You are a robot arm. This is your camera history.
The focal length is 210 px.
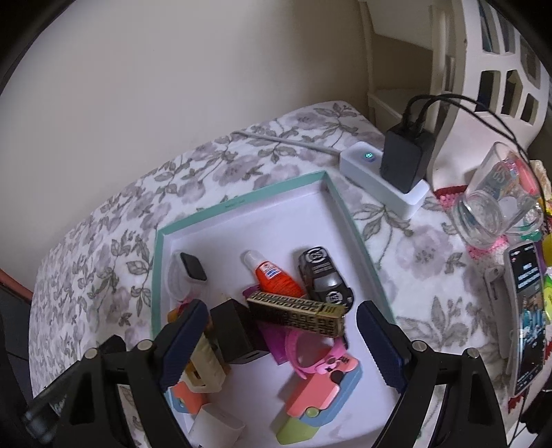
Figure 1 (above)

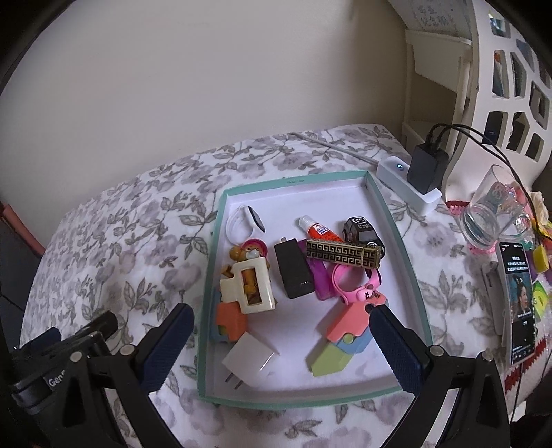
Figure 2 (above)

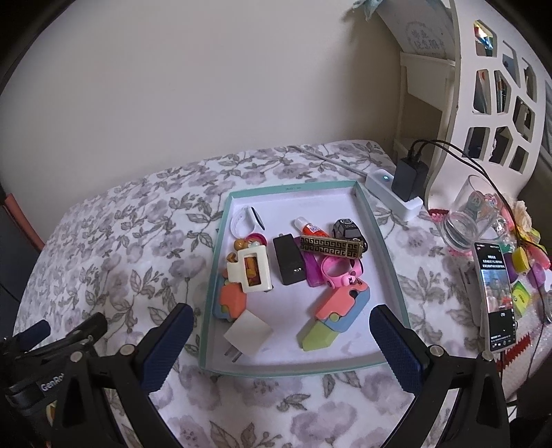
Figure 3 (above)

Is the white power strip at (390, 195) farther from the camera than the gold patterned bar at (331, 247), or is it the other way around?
the white power strip

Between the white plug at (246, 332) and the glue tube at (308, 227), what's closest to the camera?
the white plug

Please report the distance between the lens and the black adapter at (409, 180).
approximately 0.270 metres

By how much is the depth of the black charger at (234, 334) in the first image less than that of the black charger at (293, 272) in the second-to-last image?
0.049 metres

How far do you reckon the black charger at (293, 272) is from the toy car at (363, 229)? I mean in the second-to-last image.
approximately 0.090 metres

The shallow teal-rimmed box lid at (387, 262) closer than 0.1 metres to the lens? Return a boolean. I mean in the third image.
false

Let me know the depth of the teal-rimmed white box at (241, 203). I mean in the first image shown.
approximately 0.247 metres

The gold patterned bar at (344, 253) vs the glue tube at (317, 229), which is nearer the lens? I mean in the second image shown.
the gold patterned bar

